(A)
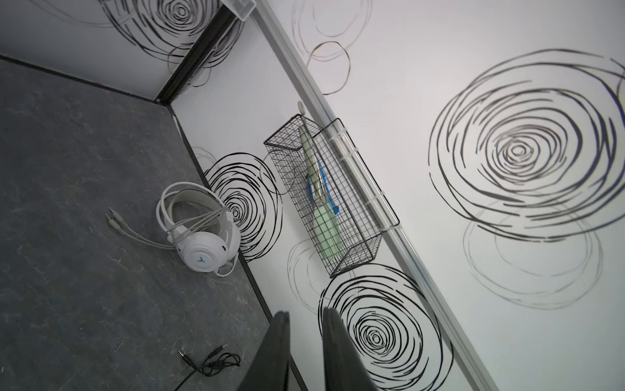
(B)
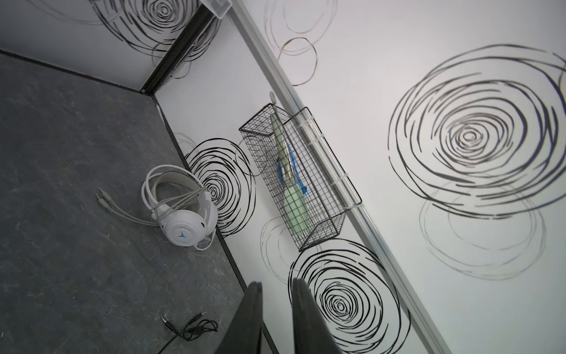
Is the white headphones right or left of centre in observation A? Left
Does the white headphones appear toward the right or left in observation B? Left
